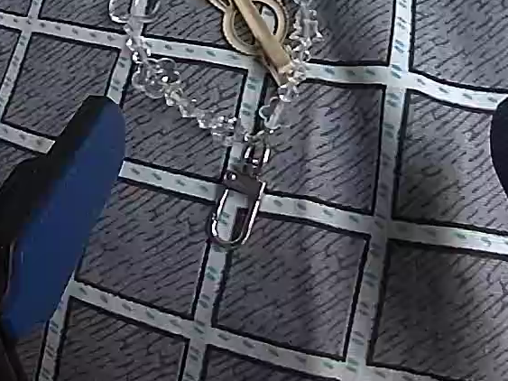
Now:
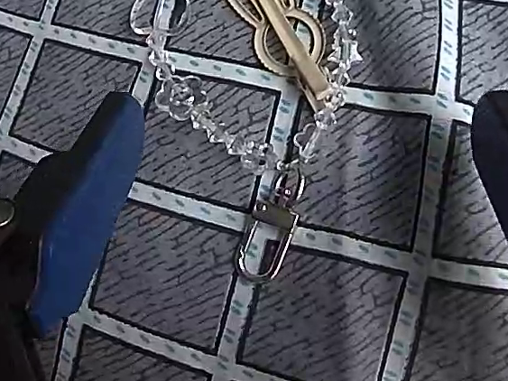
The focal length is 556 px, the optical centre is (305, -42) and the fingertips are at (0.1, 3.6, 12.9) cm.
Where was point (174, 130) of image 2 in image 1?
[150, 109]
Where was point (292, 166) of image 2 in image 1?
[258, 137]
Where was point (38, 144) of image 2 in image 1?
[27, 130]
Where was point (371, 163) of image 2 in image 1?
[333, 133]
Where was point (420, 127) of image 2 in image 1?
[376, 97]
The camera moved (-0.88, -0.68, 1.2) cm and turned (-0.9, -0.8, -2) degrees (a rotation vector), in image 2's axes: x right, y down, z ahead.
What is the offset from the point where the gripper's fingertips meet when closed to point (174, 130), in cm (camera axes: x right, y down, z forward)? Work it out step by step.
In image 1: (150, 109)
Lens distortion: large, but it has little effect on this depth
Corrected for the turn = (150, 109) rotated by (0.9, 0.8, 2) degrees = (154, 94)
Parallax in y = 94 - 130 = -36 px
Pixels from centre = 94 - (-42) = 136 px
Depth = (focal length × move down - pixels from centre × move ahead) / parallax = (556 × (-0.68) - 136 × 1.2) / (-36) = (-378.08 - 163.2) / (-36) = -541.28 / (-36) = 15.0 cm
Right of the camera ≈ -3.7 cm
Down from the camera ≈ 4.9 cm
Offset = (right, down, depth) - fingertips = (-3.7, 4.9, 15.0) - (0.1, 3.6, 12.9) = (-3.8, 1.3, 2.1) cm
Between the fingers? no
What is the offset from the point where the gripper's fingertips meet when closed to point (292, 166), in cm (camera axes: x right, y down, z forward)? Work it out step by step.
In image 1: (258, 137)
Lens distortion: too large to triangulate
Depth by eye ≈ 13.3 cm
Right of the camera ≈ -0.3 cm
Down from the camera ≈ 5.2 cm
Offset = (right, down, depth) - fingertips = (-0.3, 5.2, 13.3) - (0.1, 3.6, 12.9) = (-0.4, 1.6, 0.4) cm
Between the fingers? maybe
